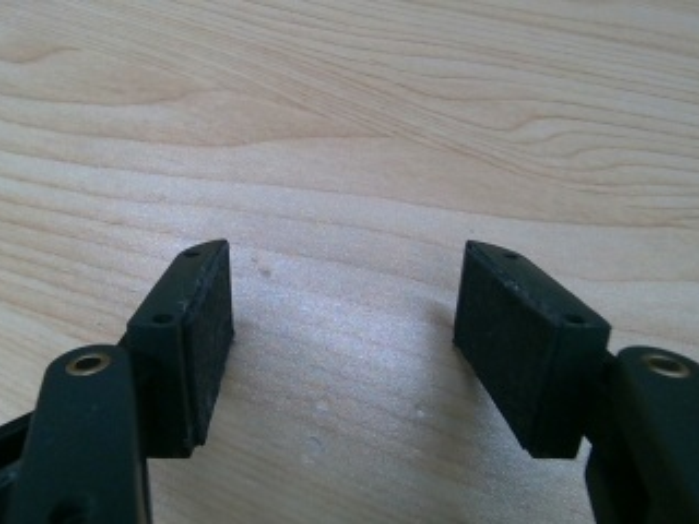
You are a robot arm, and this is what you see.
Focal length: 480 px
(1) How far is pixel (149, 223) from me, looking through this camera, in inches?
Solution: 4.9 in
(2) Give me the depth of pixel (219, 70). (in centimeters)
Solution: 15.2 cm
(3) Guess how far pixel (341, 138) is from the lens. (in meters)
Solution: 0.142 m
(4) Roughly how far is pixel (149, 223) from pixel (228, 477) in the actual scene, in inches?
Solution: 2.7 in
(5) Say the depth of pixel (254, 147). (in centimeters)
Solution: 13.9 cm
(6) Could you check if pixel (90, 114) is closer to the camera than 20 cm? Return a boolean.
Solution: true
